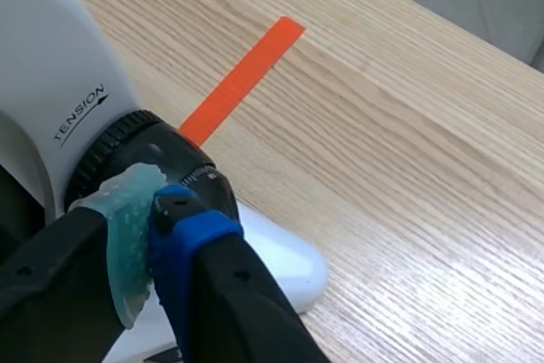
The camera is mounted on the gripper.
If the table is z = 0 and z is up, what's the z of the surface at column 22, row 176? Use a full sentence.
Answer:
The surface at column 22, row 176 is 6.3 inches above the table.
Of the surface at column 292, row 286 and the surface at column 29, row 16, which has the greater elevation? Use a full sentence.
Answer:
The one that's higher is the surface at column 29, row 16.
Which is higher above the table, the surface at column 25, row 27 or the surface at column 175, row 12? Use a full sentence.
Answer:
The one that's higher is the surface at column 25, row 27.
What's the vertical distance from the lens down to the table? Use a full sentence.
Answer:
The camera is 13.7 inches above the table.
